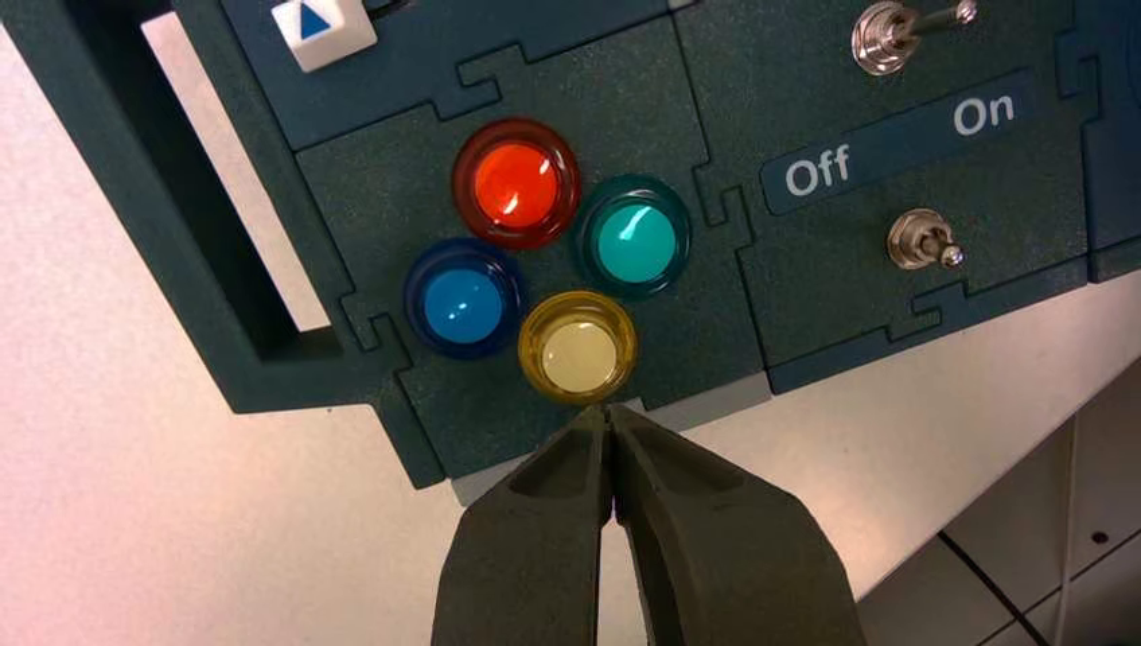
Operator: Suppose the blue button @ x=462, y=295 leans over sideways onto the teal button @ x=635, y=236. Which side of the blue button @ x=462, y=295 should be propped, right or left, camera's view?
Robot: right
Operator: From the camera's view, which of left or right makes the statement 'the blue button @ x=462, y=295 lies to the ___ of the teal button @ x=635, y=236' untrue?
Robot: right
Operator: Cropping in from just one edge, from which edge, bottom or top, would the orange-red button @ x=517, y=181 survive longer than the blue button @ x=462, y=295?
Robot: bottom
